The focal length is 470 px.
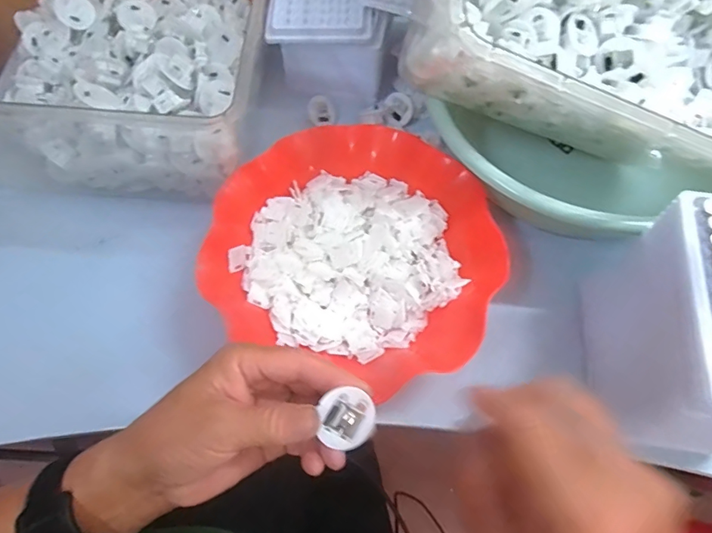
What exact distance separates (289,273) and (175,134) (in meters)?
0.14

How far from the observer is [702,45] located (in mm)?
368

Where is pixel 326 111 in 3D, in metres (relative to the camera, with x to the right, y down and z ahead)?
(-0.030, -0.161, 0.487)

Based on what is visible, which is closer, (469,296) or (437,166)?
(469,296)

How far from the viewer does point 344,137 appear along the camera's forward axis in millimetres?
419

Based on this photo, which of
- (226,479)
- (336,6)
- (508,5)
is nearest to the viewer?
(226,479)

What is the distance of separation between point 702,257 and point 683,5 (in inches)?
7.79

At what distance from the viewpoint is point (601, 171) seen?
473 mm

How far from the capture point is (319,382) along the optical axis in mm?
265

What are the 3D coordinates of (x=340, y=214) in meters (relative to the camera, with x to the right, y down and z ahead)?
(-0.013, -0.044, 0.400)

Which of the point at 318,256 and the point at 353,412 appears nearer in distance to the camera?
the point at 353,412

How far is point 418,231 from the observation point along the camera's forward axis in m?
0.40

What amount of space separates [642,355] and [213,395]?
0.27 m

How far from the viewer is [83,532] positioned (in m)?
0.26

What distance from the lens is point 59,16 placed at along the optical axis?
435 mm

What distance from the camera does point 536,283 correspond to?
1.382ft

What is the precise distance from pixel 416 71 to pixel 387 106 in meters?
0.14

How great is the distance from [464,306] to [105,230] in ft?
1.06

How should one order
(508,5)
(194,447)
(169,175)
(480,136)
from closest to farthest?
(194,447)
(508,5)
(169,175)
(480,136)

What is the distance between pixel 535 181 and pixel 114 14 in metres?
0.44

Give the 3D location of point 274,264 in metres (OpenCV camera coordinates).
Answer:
(-0.067, -0.002, 0.385)

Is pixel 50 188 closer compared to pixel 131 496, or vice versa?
pixel 131 496

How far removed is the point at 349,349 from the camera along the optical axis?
378 millimetres
